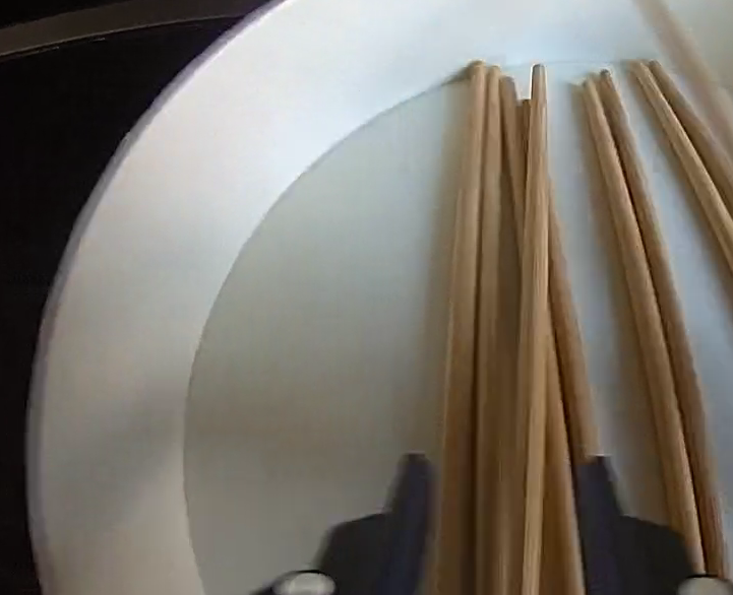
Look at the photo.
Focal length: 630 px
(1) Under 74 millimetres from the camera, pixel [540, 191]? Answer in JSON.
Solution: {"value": false}
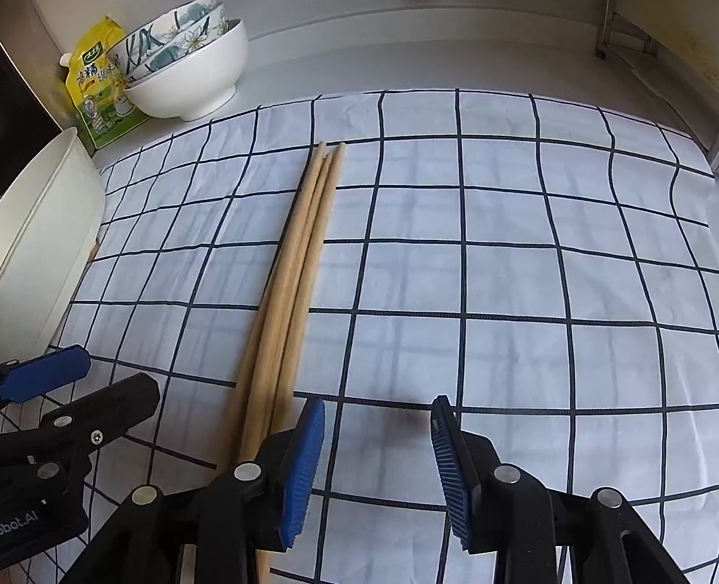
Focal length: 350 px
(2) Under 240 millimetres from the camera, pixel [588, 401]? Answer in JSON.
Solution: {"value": true}
